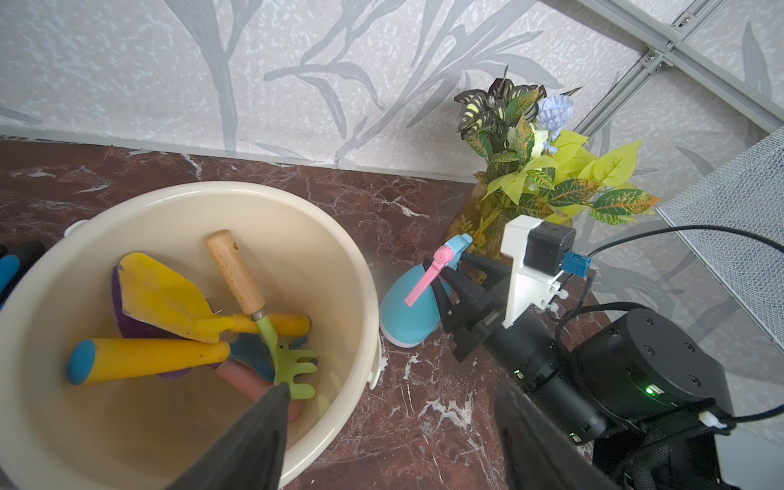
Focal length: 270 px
How much space is there between your fingertips and the yellow scoop at (162, 292)?
Options: 8.8 in | 4.5 in
8.8 in
Suppose you drive the end effector forward by 9 in. Would you still come up short of the purple trowel at (117, 288)?
Options: No | Yes
No
What forward advance puts the fingertips level with the blue fork at (250, 352)?
Options: 20.5 in | 10.7 in | 5.6 in
5.6 in
what's the side-to-side gap from the fingers to the green rake at (292, 360)
Options: left by 4.4 in | right by 4.4 in
left by 4.4 in
whats the distance gripper tips -> the cream bucket at (352, 262)
Options: 6.1 in | 11.7 in
6.1 in
what sideways move puts the gripper in line with the purple trowel at (117, 288)?
Options: right by 7.7 in | left by 7.7 in
left by 7.7 in
How far should you strafe to line up with the blue fork at (250, 352)?
Options: right by 5.7 in | left by 5.7 in
left by 5.7 in
